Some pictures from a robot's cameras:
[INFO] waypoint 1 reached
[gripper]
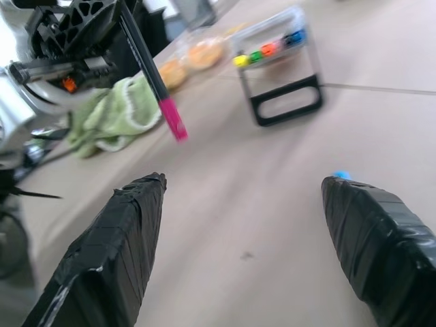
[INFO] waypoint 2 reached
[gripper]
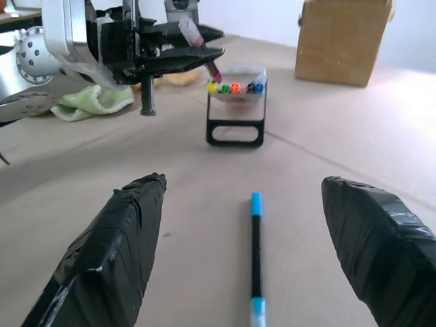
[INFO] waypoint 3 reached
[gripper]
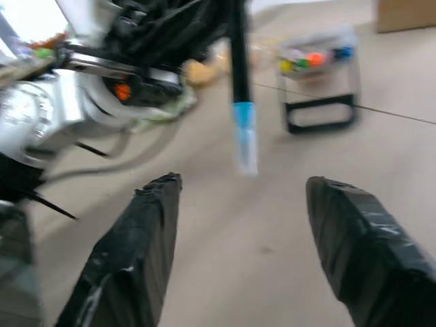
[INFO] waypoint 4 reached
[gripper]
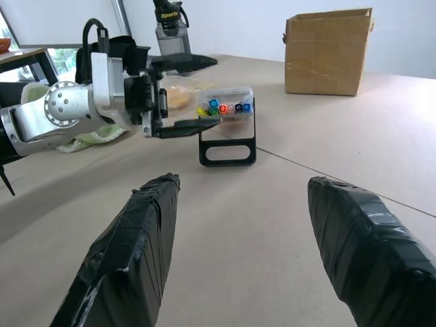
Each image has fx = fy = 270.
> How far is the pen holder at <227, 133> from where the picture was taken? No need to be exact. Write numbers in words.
Seventeen inches.
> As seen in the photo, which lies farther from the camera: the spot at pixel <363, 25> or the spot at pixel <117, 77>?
The spot at pixel <363, 25>.
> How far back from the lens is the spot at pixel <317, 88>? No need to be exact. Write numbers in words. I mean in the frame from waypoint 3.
Fourteen inches.
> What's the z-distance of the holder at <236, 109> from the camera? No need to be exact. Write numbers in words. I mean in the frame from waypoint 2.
Seventeen inches.
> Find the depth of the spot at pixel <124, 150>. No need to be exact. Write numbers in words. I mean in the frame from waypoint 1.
Seventeen inches.
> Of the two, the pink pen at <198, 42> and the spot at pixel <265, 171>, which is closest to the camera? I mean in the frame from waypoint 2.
The pink pen at <198, 42>.
